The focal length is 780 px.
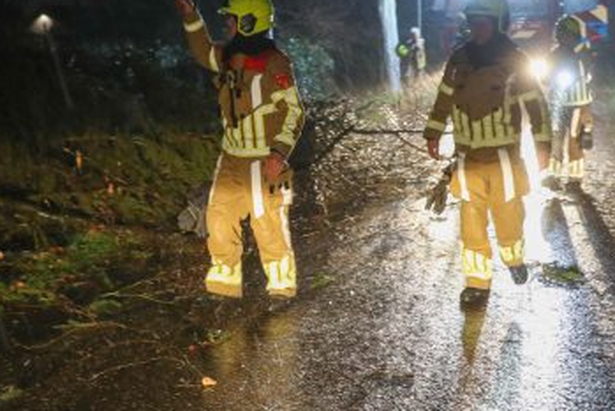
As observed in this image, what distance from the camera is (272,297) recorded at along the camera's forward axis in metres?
5.99

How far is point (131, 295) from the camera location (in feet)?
20.1

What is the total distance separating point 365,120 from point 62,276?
33.0 feet

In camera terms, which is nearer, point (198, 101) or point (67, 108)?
point (67, 108)

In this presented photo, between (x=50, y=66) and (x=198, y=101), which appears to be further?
(x=198, y=101)

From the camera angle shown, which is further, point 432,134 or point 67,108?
point 67,108

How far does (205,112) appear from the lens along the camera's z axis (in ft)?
34.4

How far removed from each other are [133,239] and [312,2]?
20.3m

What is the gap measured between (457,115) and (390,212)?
9.73 ft

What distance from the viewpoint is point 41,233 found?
718 cm

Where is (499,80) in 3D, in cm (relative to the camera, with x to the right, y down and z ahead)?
(140, -92, 574)

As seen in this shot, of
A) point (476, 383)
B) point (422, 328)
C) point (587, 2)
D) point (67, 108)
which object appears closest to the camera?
point (476, 383)

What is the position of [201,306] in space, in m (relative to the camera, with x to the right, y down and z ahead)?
(-0.79, 0.73, 5.85)

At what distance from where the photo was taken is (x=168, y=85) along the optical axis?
10.6 m

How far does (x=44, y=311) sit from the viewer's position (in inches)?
231

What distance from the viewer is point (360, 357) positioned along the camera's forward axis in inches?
195

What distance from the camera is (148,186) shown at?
856 centimetres

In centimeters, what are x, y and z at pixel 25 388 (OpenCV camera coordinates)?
(-166, 107, 465)

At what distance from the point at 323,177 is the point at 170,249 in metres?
3.56

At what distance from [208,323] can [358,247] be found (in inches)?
89.8

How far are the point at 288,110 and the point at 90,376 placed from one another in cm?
217

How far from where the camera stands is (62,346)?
5.23 meters

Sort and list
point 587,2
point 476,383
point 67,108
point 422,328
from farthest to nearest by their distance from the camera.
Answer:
point 587,2 > point 67,108 > point 422,328 > point 476,383
